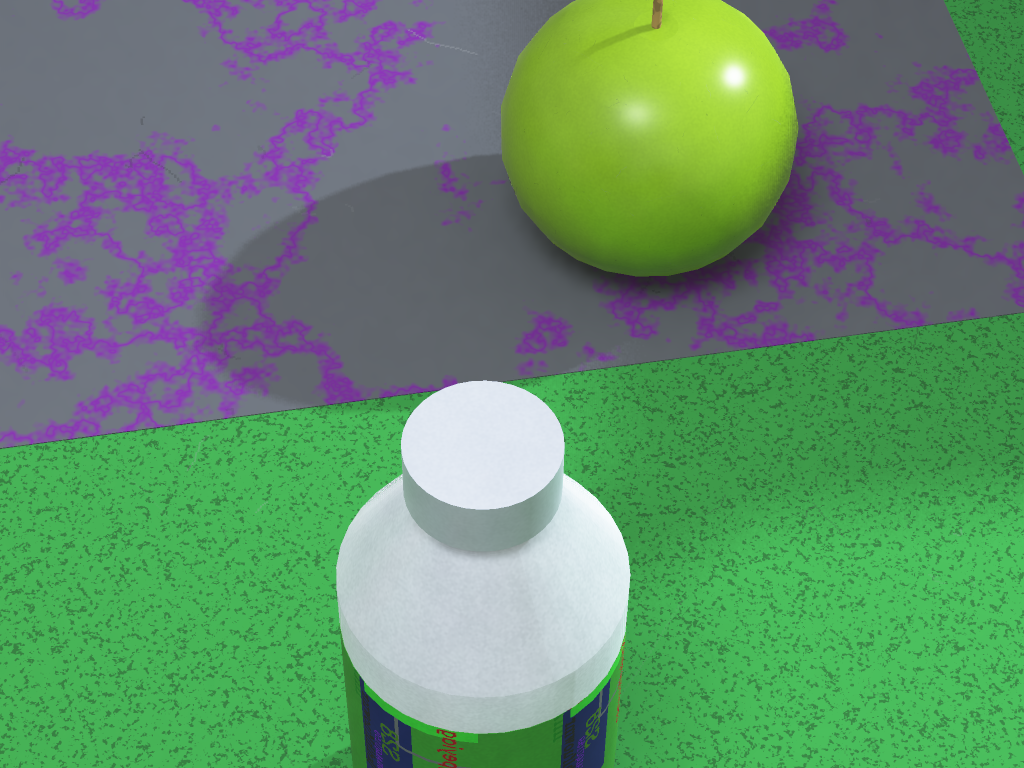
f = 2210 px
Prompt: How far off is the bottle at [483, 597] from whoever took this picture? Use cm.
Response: 41.1

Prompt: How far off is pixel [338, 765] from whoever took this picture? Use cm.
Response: 51.4

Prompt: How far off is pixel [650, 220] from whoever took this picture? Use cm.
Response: 56.6

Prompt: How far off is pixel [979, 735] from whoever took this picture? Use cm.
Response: 52.0

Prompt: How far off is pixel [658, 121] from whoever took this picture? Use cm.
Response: 55.7

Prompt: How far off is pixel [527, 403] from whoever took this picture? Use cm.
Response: 41.1

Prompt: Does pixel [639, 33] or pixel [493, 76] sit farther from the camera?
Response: pixel [493, 76]

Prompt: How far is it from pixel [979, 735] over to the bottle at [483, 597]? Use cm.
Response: 16.5

